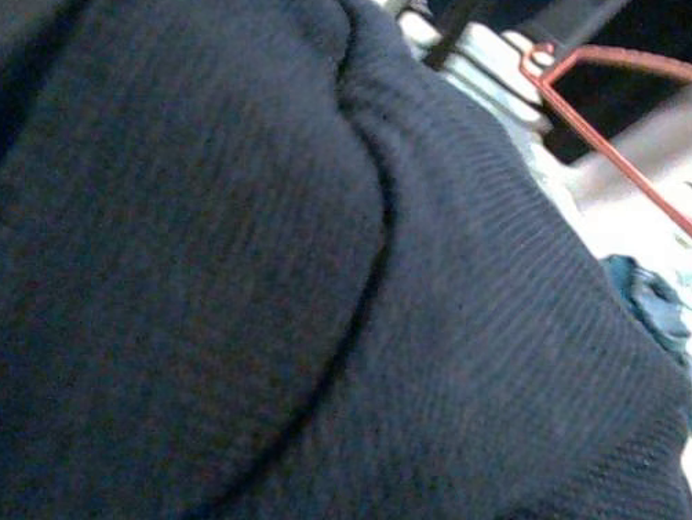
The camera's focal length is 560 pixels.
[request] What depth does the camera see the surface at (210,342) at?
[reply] 68 millimeters
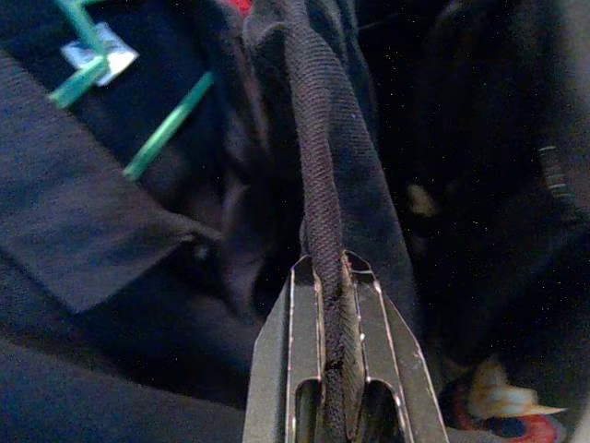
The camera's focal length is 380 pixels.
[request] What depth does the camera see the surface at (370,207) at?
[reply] 124 millimeters
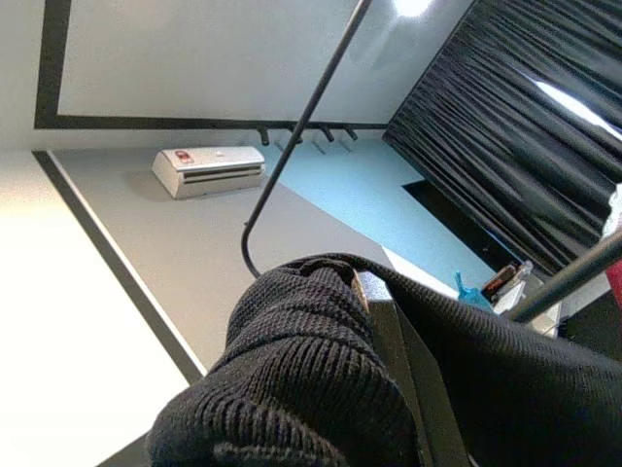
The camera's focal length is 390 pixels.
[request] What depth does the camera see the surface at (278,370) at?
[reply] 58 millimeters
